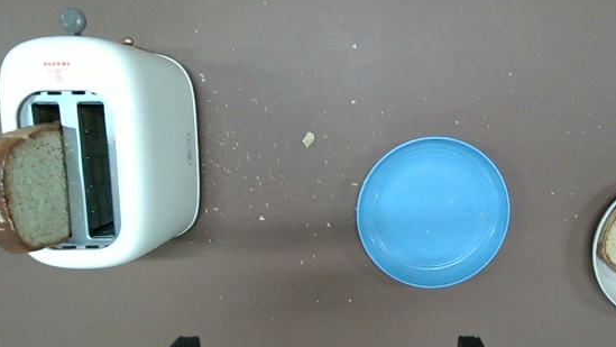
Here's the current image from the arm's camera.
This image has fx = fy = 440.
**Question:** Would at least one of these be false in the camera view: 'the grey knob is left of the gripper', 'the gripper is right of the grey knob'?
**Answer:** no

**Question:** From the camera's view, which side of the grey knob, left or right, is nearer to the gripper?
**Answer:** right

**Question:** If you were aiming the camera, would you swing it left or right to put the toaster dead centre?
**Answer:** left

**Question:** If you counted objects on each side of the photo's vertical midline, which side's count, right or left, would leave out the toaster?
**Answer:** right

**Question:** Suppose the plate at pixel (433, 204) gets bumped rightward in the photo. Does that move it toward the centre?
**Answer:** no

